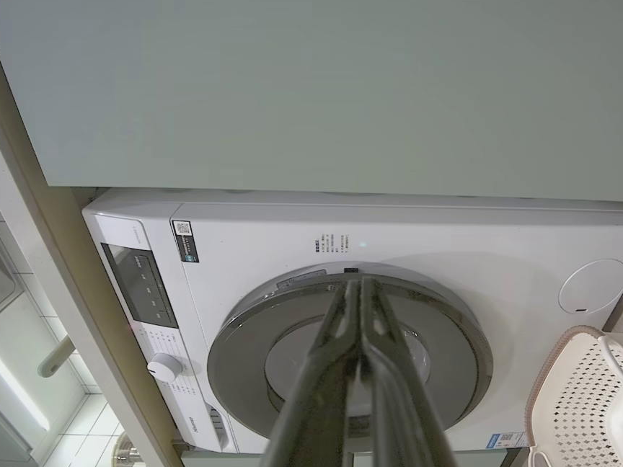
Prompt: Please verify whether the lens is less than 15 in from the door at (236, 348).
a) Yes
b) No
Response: b)

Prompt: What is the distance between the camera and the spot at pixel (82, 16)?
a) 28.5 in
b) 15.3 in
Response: b)

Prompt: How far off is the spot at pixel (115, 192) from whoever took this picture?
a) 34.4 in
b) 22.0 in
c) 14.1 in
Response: b)

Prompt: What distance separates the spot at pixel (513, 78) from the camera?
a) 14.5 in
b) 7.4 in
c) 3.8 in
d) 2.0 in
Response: a)

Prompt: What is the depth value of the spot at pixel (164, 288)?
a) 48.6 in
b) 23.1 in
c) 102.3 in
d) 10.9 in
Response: b)

